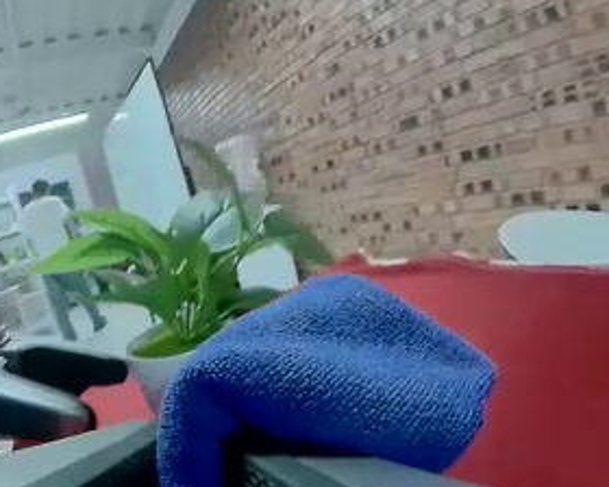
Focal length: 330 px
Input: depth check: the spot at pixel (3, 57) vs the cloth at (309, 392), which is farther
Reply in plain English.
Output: In this photo, of the spot at pixel (3, 57) and the cloth at (309, 392), the more distant one is the spot at pixel (3, 57).
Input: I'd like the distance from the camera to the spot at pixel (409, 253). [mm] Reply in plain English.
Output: The range from the camera to the spot at pixel (409, 253) is 1772mm.
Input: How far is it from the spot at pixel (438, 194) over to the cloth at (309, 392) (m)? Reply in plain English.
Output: The Euclidean distance from the spot at pixel (438, 194) to the cloth at (309, 392) measures 1.626m.
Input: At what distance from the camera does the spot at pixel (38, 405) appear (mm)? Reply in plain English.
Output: From the viewpoint of this photo, the spot at pixel (38, 405) is 134mm away.
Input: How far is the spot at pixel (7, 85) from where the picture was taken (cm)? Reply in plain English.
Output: In this image, the depth of the spot at pixel (7, 85) is roughly 273.2cm.
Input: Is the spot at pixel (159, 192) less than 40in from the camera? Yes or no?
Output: no
